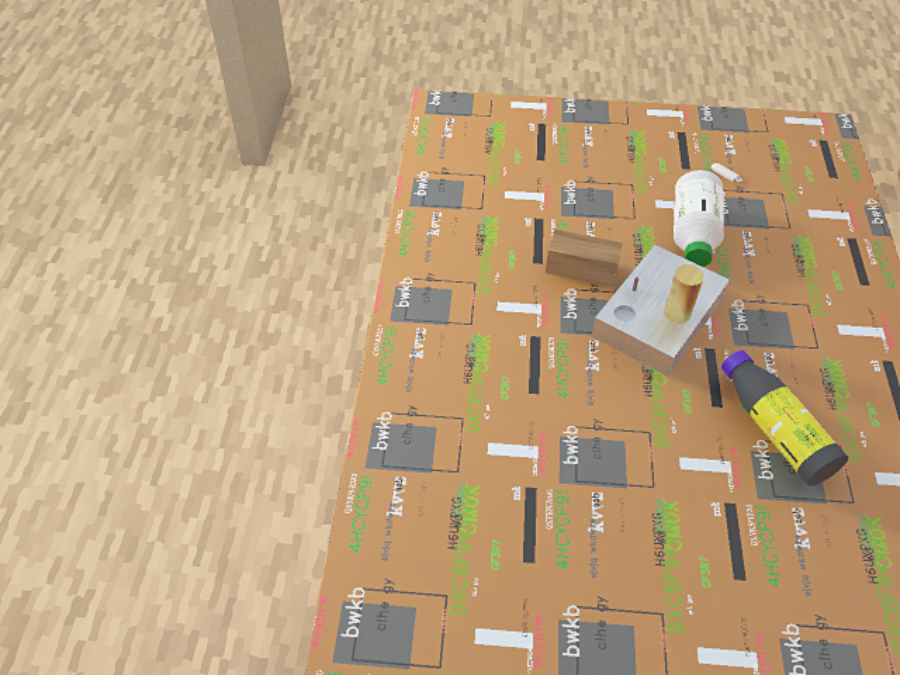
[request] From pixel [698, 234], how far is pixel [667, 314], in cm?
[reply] 12.6 centimetres
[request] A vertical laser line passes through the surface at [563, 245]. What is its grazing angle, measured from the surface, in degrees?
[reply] 88 degrees
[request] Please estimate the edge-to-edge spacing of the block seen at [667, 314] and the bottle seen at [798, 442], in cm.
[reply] 4.3 centimetres
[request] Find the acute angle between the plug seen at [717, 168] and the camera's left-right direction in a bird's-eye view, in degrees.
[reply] 47 degrees
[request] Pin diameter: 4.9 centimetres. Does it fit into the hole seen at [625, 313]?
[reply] no
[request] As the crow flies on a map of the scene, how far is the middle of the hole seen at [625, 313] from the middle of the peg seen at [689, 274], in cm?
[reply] 5.7 centimetres
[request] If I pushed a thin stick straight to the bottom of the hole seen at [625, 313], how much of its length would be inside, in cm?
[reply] 0.7 centimetres
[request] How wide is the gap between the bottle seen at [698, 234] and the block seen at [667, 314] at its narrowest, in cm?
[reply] 0.7 centimetres
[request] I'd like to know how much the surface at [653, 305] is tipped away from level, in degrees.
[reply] 0 degrees
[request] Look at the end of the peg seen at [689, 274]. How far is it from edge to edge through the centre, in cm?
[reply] 3.0 centimetres
